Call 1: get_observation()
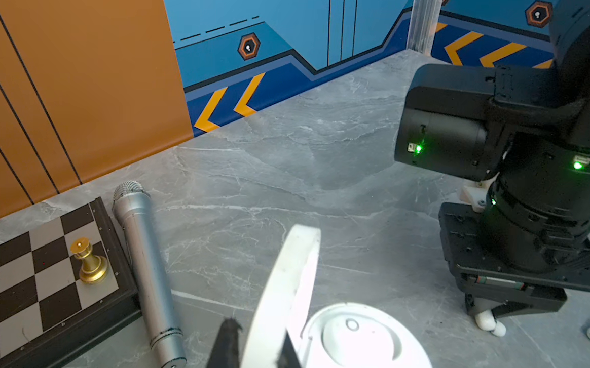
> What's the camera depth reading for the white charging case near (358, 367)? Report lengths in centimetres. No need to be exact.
11 cm.
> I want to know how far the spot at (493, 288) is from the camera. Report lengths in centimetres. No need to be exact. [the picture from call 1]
29 cm.
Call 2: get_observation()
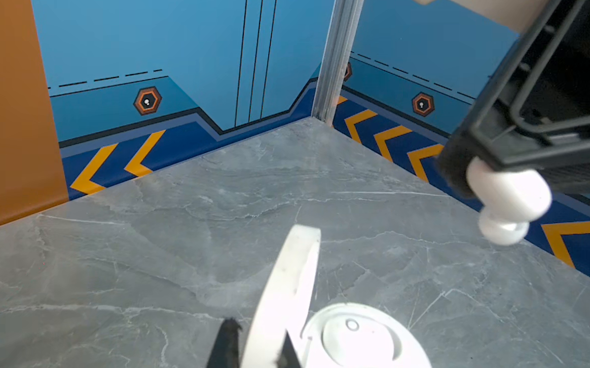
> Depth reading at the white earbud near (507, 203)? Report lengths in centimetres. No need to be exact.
11 cm.
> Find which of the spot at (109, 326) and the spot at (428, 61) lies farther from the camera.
The spot at (428, 61).
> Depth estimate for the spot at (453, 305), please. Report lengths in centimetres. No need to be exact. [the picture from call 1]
38 cm.
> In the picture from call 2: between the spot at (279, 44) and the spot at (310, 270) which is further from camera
The spot at (279, 44).
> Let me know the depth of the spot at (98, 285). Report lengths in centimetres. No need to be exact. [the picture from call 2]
38 cm.
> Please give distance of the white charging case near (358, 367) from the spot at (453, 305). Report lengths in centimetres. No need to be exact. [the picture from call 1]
30 cm.
